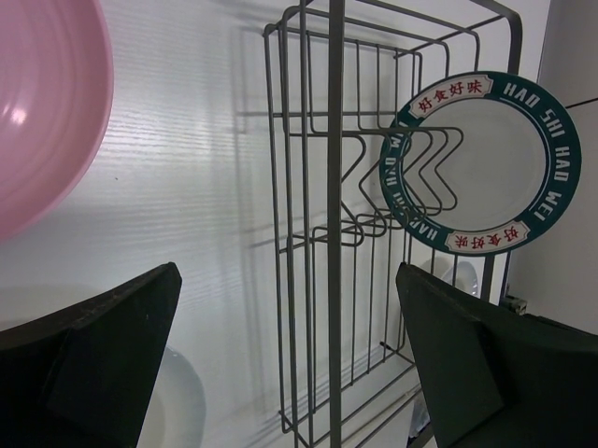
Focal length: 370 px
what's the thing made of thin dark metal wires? it's a wire dish rack.
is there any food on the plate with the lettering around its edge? no, that plate is empty.
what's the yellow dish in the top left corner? the dish in the top left corner is pink, not yellow.
depth check: point <377, 376> beyond the dish rack near <335, 187>? Yes
